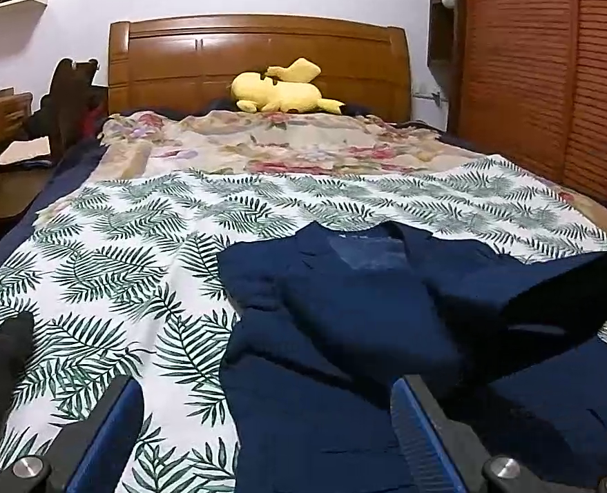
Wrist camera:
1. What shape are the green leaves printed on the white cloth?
Long and feathery, like palm fronds
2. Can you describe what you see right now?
A dark blue garment lies on a bed with a leaf-patterned white cover, with a floral cloth, a yellow plush toy and a wooden headboard behind it.
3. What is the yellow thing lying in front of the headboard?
It is a yellow plush toy.
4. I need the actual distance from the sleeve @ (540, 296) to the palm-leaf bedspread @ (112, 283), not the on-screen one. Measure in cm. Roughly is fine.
48 cm
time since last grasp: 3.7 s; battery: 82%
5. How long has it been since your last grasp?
3.7 seconds
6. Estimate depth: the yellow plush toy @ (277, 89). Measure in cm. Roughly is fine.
168 cm
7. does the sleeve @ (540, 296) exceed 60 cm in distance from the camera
no
